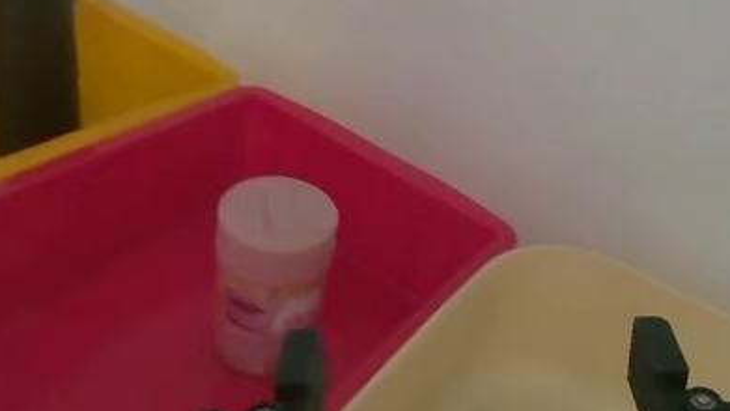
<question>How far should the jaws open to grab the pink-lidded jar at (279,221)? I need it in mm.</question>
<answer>Just about 43 mm.</answer>
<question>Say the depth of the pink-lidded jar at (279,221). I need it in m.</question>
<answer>Maybe 0.303 m.</answer>
